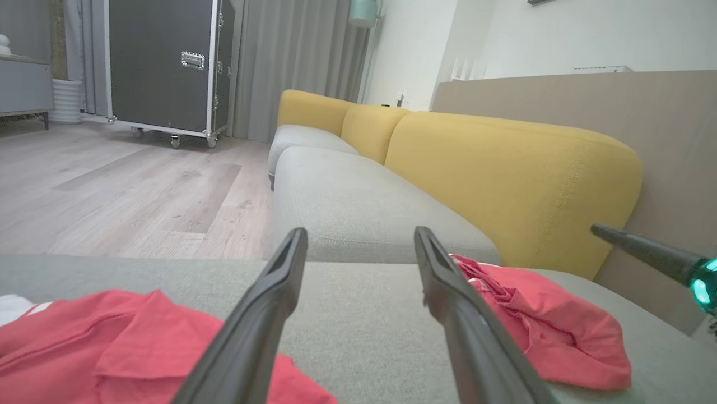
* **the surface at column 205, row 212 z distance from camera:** 1.26 metres
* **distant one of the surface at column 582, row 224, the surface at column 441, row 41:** the surface at column 441, row 41
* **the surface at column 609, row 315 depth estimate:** 0.27 metres
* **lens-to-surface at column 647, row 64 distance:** 0.92 metres
